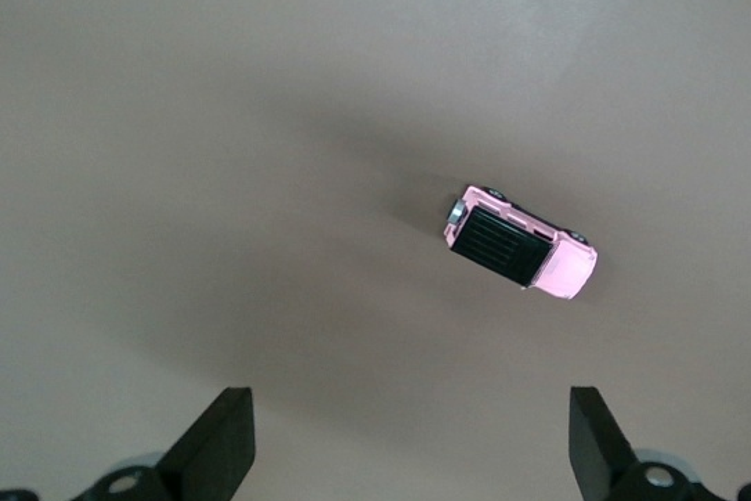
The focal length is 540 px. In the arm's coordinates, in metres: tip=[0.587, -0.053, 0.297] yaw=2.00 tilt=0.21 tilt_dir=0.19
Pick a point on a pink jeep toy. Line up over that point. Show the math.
Pink jeep toy: at (535, 253)
Going straight down, the gripper lands at: (451, 164)
Gap right in the image ~ 0.067 m
Gap up in the image ~ -0.061 m
Image right, in the arm's axes = (cos(yaw), sin(yaw)) = (cos(2.00), sin(2.00)) = (-0.416, 0.909)
Image up, in the arm's axes = (-sin(yaw), cos(yaw)) = (-0.909, -0.416)
Move = gap right * image right + gap up * image up = 0.067 * (-0.416, 0.909) + (-0.061) * (-0.909, -0.416) = (0.028, 0.086) m
Target = tip + move = (0.587, -0.053) + (0.028, 0.086) = (0.615, 0.033) m
Length of the move = sqrt(0.028**2 + 0.086**2) = 0.090 m
Lined up to begin with (within 0.02 m)? 0.090 >= 0.02, so no
